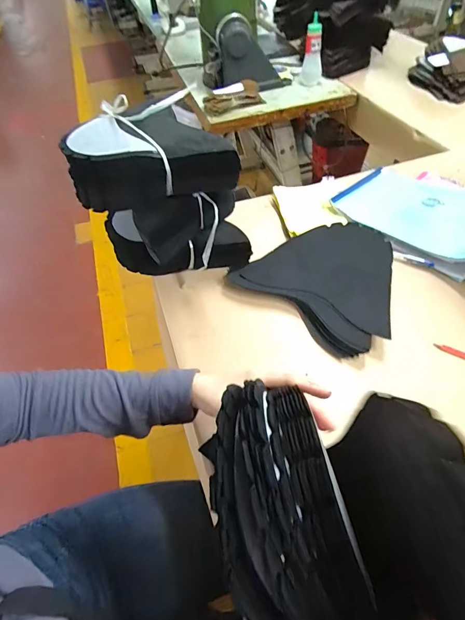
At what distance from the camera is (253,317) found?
1.986 feet

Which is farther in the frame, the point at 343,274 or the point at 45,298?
the point at 45,298

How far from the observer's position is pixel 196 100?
1.170 meters

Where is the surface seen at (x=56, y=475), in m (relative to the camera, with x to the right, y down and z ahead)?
(-0.527, 0.497, 1.067)

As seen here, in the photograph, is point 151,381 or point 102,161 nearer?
point 151,381

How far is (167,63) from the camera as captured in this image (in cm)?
148.2

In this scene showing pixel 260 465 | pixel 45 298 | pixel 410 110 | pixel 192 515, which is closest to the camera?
pixel 260 465

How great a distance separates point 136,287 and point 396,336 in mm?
1349

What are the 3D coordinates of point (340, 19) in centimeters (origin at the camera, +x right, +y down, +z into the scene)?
(35.2, -94.8, 116.2)

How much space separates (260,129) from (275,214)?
0.966 metres

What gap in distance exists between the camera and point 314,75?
1.220 meters

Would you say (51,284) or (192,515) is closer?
(192,515)

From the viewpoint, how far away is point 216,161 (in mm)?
532

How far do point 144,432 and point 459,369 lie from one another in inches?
17.43

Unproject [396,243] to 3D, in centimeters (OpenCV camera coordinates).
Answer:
(30.3, -12.2, 65.9)

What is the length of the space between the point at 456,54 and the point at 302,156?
102.5 cm

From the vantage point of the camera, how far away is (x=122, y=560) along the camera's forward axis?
484 millimetres

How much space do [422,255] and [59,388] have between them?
62.4 centimetres

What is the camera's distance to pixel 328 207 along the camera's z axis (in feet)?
2.468

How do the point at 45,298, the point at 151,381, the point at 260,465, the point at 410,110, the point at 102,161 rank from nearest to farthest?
the point at 260,465 → the point at 151,381 → the point at 102,161 → the point at 410,110 → the point at 45,298

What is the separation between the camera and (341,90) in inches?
47.66

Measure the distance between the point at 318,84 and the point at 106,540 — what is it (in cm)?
140.6

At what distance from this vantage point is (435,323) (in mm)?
565
